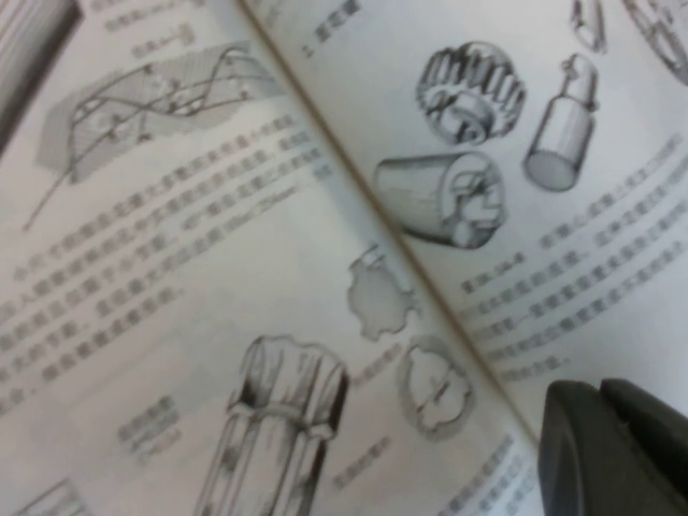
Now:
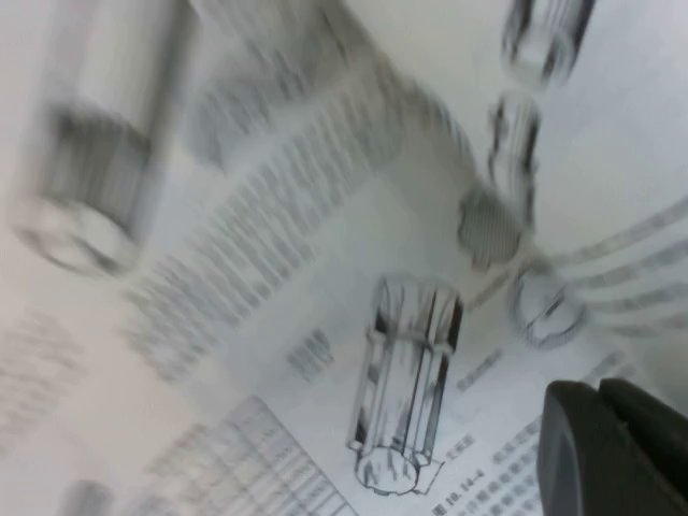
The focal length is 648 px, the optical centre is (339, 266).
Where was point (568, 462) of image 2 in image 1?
on the gripper
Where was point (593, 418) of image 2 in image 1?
on the gripper
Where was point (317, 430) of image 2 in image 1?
out of view
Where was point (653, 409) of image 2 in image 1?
on the gripper
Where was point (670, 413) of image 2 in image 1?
on the gripper
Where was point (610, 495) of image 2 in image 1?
on the gripper
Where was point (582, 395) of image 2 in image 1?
on the gripper
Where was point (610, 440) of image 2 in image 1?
on the gripper
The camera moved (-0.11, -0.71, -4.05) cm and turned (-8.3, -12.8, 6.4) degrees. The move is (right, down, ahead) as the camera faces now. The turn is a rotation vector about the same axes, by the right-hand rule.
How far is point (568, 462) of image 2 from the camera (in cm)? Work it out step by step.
In image 1: it moves with the camera, so can't triangulate
Depth by eye ≈ 9.6 cm
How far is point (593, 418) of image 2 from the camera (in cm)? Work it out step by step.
In image 1: it moves with the camera, so can't triangulate
Depth by eye ≈ 9.5 cm
